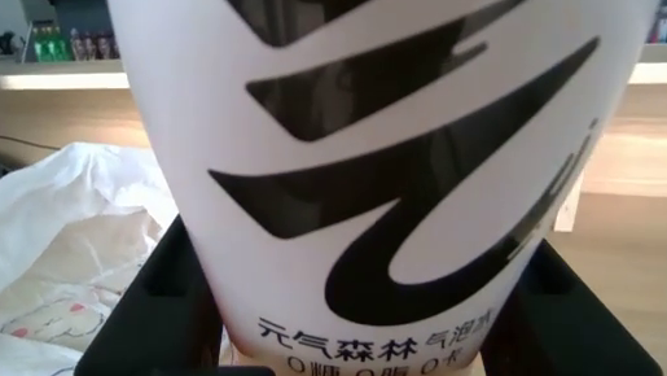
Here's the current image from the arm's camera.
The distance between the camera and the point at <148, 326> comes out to 72 mm.
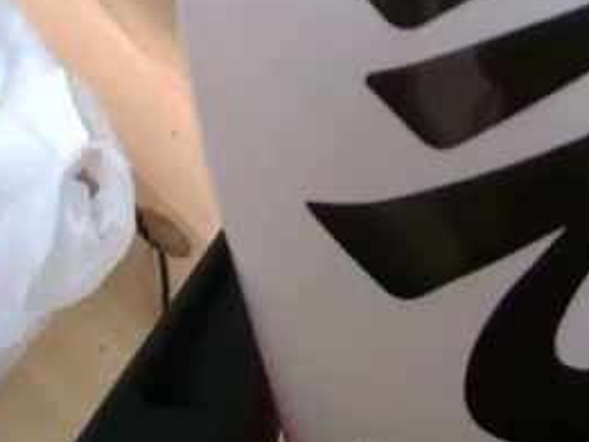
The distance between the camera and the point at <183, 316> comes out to 96 mm.
